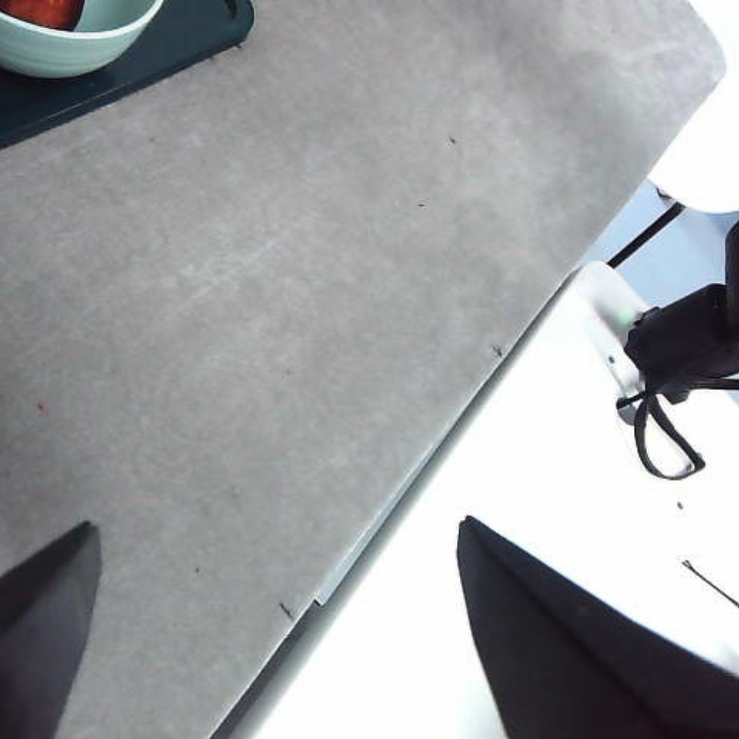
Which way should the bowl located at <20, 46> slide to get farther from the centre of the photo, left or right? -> left
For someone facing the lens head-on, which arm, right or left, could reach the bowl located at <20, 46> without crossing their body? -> right
